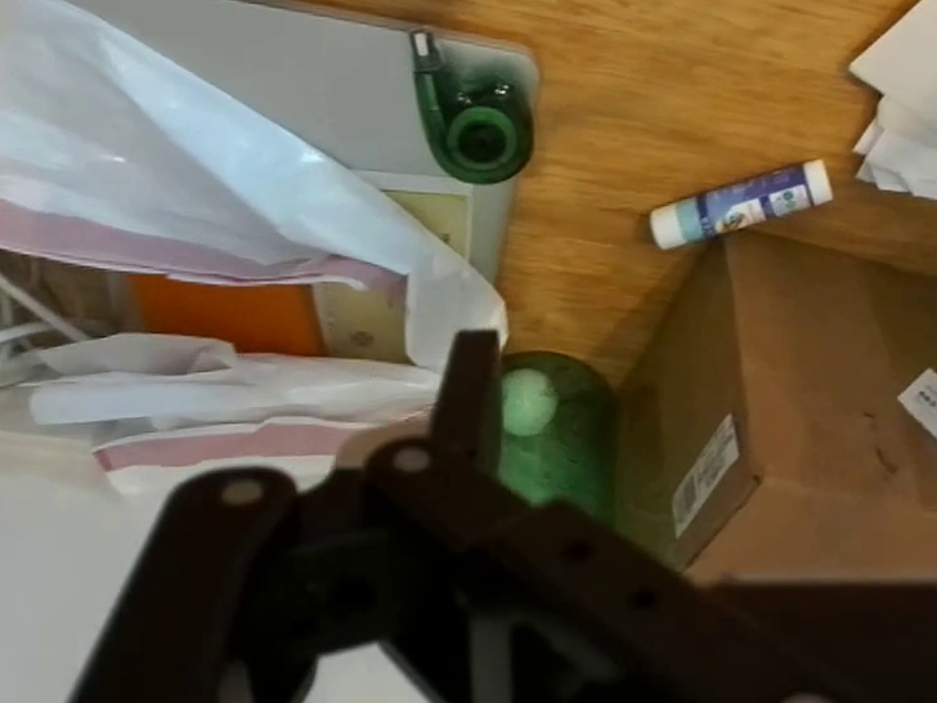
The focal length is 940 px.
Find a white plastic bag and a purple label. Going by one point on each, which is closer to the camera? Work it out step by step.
White plastic bag: at (174, 138), depth ≈ 44.4 cm
Purple label: at (739, 204), depth ≈ 49.3 cm
Depths: 44.4 < 49.3
Answer: white plastic bag
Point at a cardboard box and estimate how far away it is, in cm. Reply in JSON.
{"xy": [856, 368], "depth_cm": 47.6}
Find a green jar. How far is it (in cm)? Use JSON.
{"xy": [560, 431], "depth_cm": 60.3}
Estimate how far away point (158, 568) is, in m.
0.095
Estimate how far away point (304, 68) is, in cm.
44.4
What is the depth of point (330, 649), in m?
0.115
